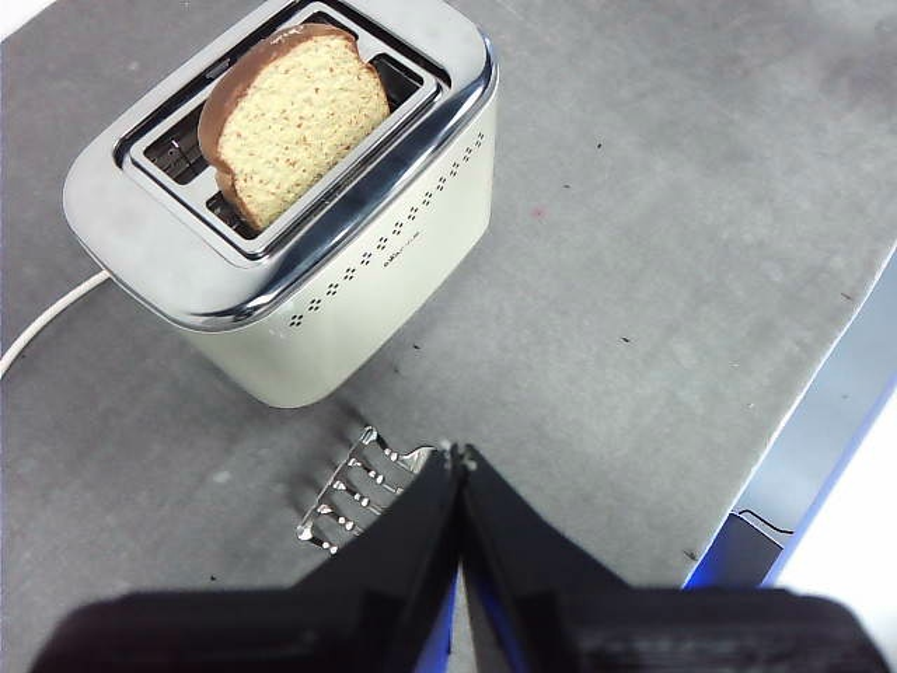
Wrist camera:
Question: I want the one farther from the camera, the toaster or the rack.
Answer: The rack.

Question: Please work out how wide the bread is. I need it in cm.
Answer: Around 7.3cm.

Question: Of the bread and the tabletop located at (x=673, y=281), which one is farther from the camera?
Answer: The tabletop.

